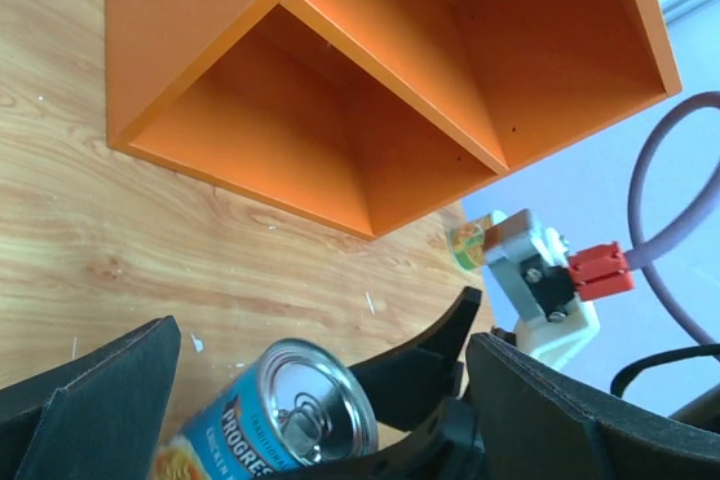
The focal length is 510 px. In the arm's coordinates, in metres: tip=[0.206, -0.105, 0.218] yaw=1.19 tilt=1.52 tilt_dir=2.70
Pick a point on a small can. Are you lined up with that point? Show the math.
Small can: at (296, 409)
Going straight down, the gripper lands at: (32, 460)
Offset right in the image ≈ 0.077 m
Offset up in the image ≈ 0.022 m
Image right, in the arm's axes = (cos(yaw), sin(yaw)) = (cos(1.19), sin(1.19)) = (0.372, 0.928)
Image up, in the arm's axes = (-sin(yaw), cos(yaw)) = (-0.928, 0.372)
Move = offset right × image right + offset up × image up = 0.077 × (0.372, 0.928) + 0.022 × (-0.928, 0.372) = (0.008, 0.080) m
New position = tip + move = (0.206, -0.105) + (0.008, 0.080) = (0.214, -0.025) m
Distance to move = √(0.008² + 0.080²) = 0.080 m
Lined up (within 0.02 m)? 0.080 ≥ 0.02, so no
